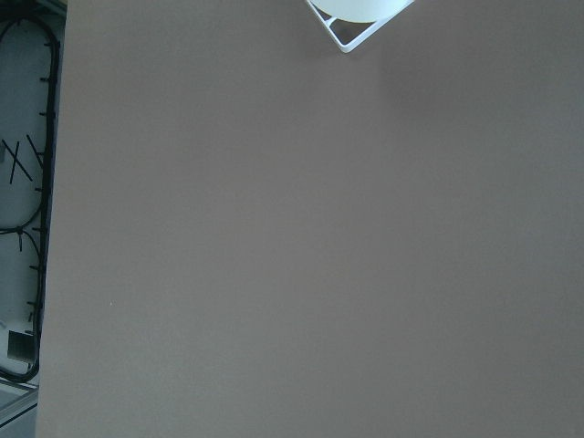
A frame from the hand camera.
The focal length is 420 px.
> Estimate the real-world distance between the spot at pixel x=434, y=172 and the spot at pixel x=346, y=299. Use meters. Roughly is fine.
0.13m
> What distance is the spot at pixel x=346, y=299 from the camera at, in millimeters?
380mm
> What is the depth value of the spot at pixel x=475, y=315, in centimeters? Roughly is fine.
36cm
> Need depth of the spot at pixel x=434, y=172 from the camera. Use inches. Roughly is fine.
14in
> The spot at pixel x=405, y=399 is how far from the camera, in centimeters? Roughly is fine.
37cm
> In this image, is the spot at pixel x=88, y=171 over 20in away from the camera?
Nope
